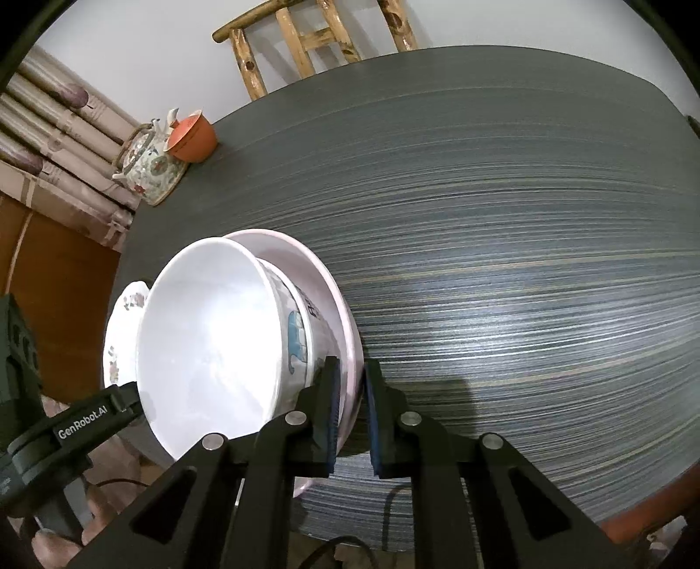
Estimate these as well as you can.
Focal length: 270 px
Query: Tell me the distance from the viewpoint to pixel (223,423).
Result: 13.6cm
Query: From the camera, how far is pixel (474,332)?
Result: 16.2cm
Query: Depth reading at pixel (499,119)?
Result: 19.7cm
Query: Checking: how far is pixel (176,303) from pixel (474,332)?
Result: 19.0cm
